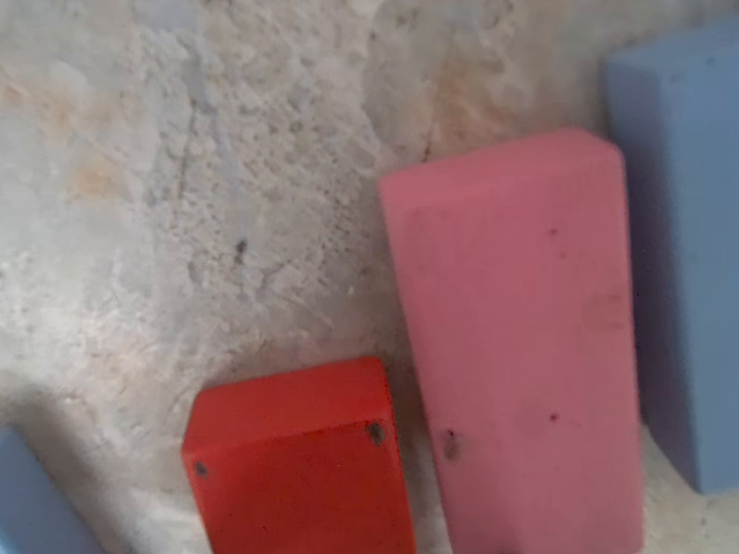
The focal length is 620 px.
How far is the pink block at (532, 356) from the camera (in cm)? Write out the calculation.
Physical span ~ 2.9 cm
Edge pixels: (420, 380), (632, 336)
Apparent span = sqrt((632 - 420)**2 + (380 - 336)**2) = 217 px
Depth = focal length * physical span / apparent span = 620 * 2.9 / 217 = 8.3 cm
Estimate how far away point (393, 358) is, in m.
0.097
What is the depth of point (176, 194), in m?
0.087
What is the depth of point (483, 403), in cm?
8.5
